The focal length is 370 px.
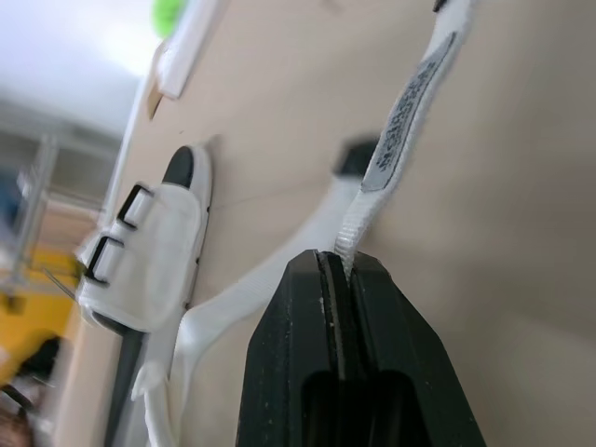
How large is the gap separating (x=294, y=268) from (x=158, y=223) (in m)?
0.220

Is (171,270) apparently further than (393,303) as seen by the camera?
Yes

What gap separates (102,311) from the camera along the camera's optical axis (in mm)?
248

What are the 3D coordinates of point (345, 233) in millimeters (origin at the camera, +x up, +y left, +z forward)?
(-2, -11, 87)

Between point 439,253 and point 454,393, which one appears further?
point 439,253

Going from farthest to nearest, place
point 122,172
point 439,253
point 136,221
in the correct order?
point 122,172 → point 136,221 → point 439,253

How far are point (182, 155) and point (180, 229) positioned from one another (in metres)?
0.087

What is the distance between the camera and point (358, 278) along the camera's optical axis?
0.242 ft

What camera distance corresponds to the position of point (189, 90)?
0.469m

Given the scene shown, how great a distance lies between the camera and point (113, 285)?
0.841 feet

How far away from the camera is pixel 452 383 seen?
0.196ft

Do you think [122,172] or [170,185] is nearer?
[170,185]

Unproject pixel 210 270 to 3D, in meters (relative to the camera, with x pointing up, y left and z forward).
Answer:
(-0.031, 0.063, 0.260)

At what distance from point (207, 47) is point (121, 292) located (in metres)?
0.341

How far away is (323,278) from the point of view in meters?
0.075

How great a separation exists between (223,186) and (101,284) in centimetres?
11.3

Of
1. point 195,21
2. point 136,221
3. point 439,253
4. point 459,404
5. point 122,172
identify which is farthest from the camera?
point 122,172

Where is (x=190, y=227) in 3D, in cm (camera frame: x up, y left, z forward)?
(-0.1, 8.2, 27.5)

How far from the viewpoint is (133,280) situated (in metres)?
0.264

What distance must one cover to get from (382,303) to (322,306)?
1.1cm

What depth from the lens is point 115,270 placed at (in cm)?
25.5

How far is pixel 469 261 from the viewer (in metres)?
0.107

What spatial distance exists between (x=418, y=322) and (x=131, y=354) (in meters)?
0.302
